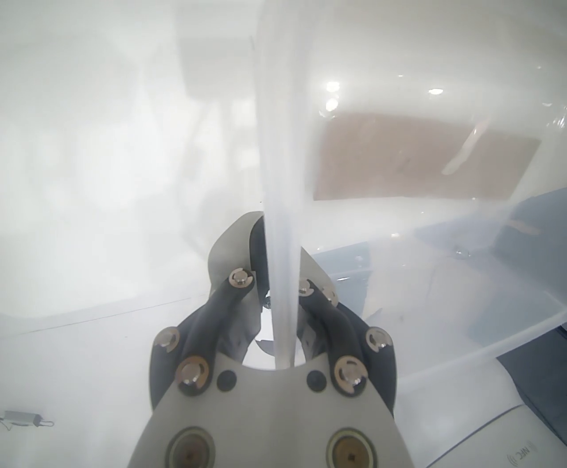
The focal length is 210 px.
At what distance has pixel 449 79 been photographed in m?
0.141

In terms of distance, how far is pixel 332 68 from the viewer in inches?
4.89

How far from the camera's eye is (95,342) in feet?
0.658

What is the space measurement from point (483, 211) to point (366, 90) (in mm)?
203

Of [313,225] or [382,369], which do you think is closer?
[382,369]

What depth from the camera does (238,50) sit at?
0.356ft

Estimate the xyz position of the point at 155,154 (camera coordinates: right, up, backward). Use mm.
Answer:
(-74, 49, -128)

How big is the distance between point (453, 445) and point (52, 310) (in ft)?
1.453

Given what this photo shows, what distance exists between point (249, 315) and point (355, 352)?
45mm

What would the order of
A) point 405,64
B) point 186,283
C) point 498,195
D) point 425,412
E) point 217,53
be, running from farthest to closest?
1. point 425,412
2. point 498,195
3. point 186,283
4. point 405,64
5. point 217,53

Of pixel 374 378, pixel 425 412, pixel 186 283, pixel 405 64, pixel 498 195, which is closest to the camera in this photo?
pixel 374 378

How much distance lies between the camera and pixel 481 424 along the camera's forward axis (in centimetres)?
21.3

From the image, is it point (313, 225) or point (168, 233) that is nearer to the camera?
point (168, 233)

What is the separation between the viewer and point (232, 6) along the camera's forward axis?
0.321ft

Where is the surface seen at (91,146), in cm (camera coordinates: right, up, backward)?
(-10.8, 5.1, -11.8)

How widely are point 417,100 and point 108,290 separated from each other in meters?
0.285

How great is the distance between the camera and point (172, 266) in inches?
6.76

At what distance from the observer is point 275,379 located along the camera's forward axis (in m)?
0.061

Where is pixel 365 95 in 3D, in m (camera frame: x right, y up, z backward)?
(0.059, 0.092, -0.136)

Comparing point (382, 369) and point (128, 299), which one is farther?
point (128, 299)

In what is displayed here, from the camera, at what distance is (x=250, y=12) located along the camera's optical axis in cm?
10.1

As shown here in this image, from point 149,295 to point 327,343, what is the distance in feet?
0.565

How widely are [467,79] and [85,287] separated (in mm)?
344
